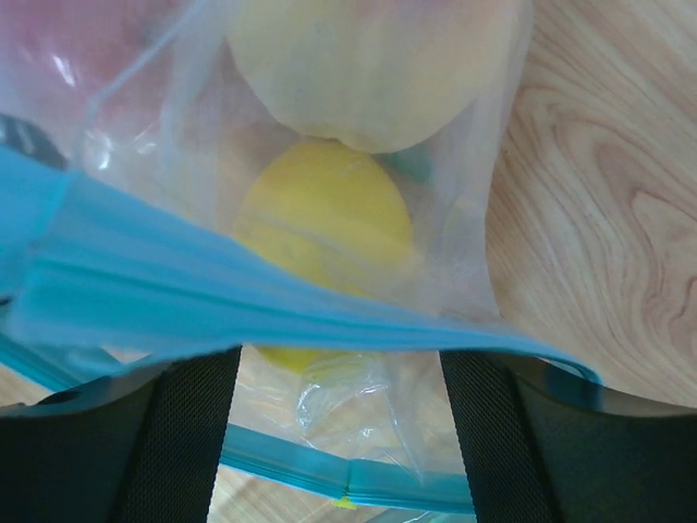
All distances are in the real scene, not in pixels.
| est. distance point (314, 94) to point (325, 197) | 4.1cm |
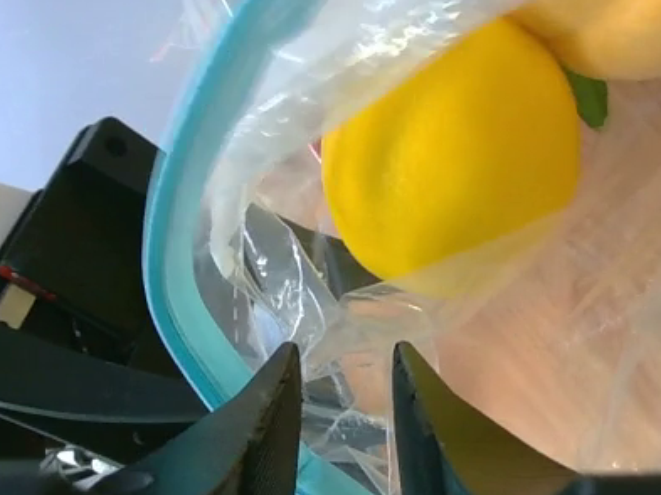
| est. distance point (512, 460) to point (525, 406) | 23.1cm |
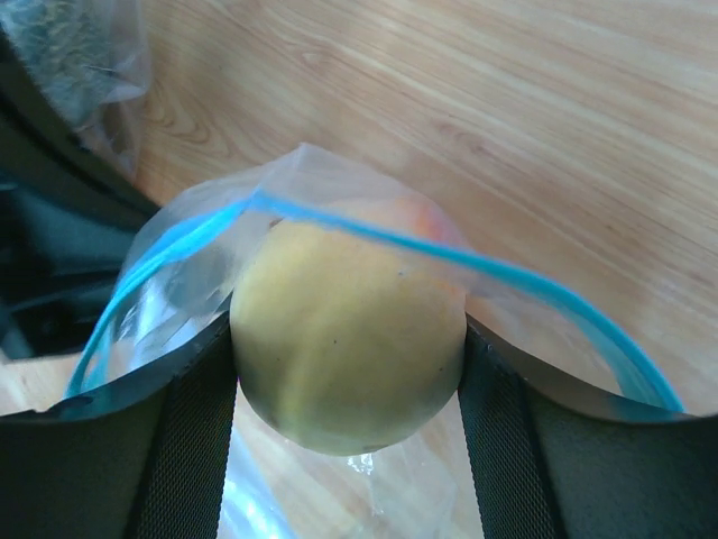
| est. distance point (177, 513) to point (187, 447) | 1.3cm |
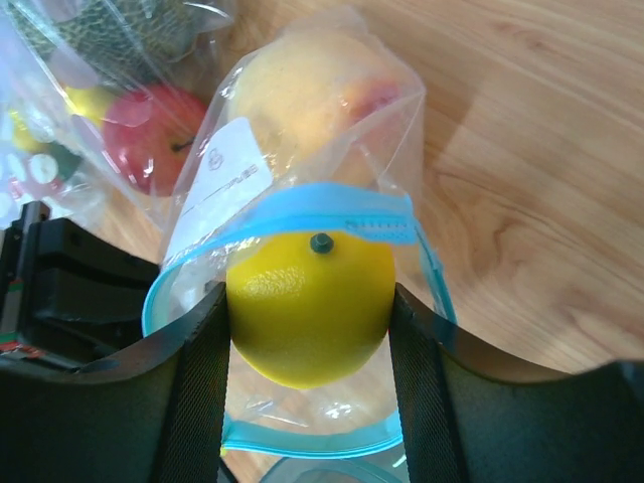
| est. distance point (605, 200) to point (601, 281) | 3.3cm |
